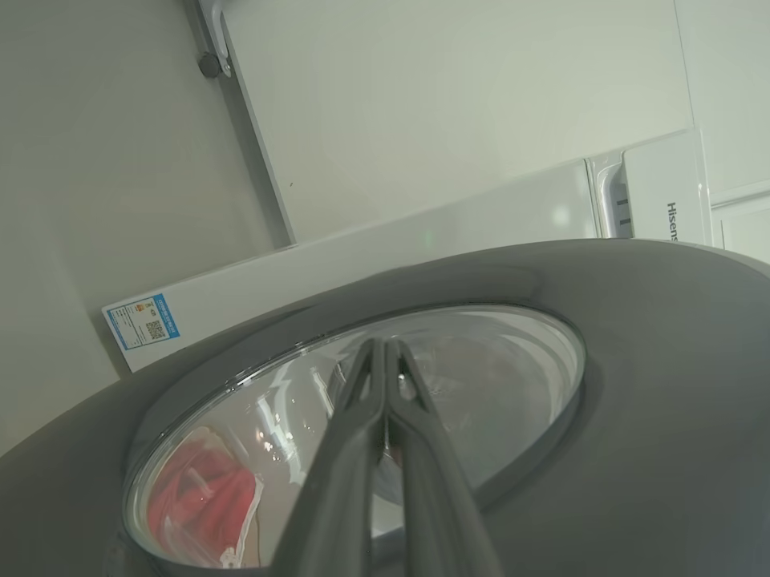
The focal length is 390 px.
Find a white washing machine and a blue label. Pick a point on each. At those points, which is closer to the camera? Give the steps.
White washing machine: pixel (426, 232), depth ~ 45.5 cm
Blue label: pixel (141, 320), depth ~ 56.1 cm
Comparison: 45.5 < 56.1
Closer: white washing machine
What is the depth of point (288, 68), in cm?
97.8
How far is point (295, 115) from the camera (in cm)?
101.2
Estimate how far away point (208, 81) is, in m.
0.932
